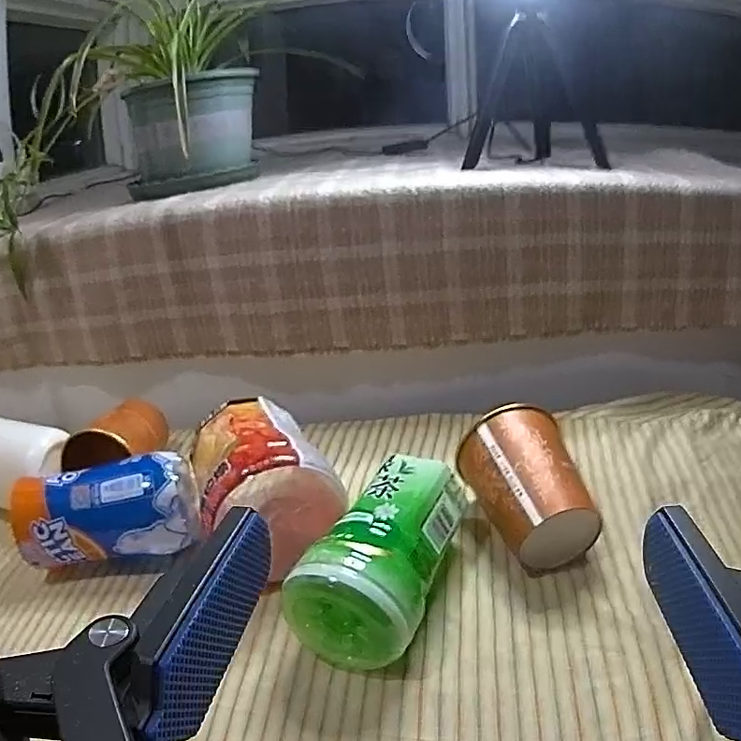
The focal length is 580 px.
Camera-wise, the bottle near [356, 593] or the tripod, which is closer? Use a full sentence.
Between the tripod and the bottle near [356, 593], the nearer to the camera turns out to be the bottle.
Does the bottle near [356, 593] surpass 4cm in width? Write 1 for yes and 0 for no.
1
